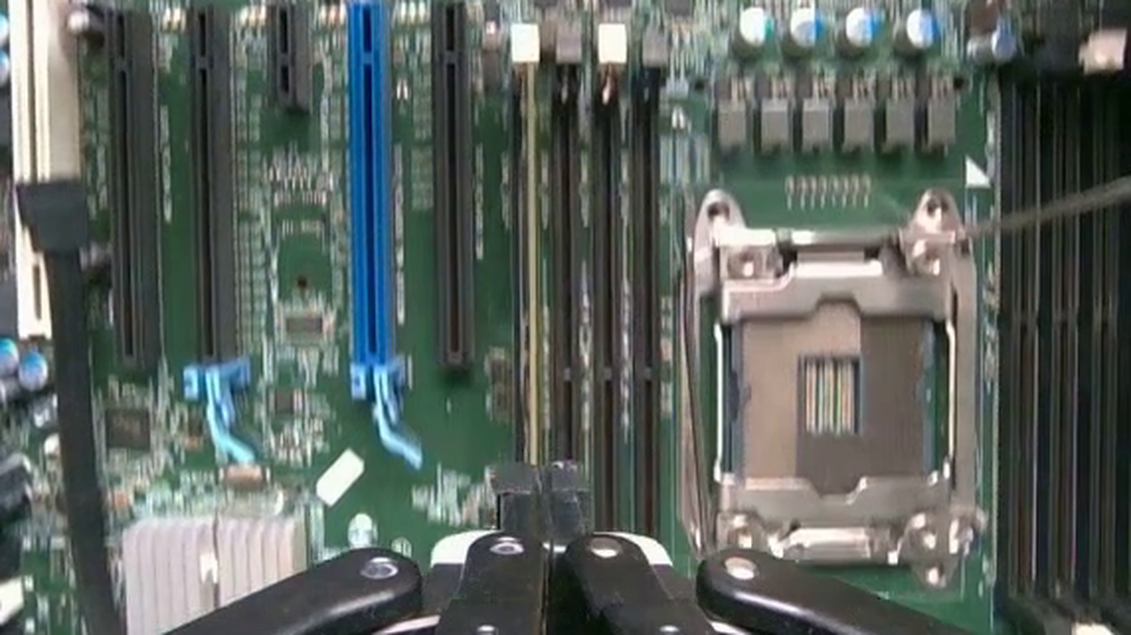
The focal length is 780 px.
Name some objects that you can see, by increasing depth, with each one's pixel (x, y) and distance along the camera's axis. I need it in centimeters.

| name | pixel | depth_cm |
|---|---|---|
| black expansion slot | [287, 24] | 19.2 |
| black expansion slot | [453, 175] | 19.5 |
| black memory slot | [606, 149] | 19.6 |
| black expansion slot | [133, 149] | 19.6 |
| black memory slot | [1104, 507] | 19.6 |
| black memory slot | [1090, 511] | 19.7 |
| silver CPU socket | [847, 408] | 19.7 |
| black memory slot | [564, 198] | 19.7 |
| black memory slot | [645, 266] | 19.7 |
| black memory slot | [519, 173] | 19.7 |
| black memory slot | [1015, 453] | 19.8 |
| black expansion slot | [212, 163] | 19.8 |

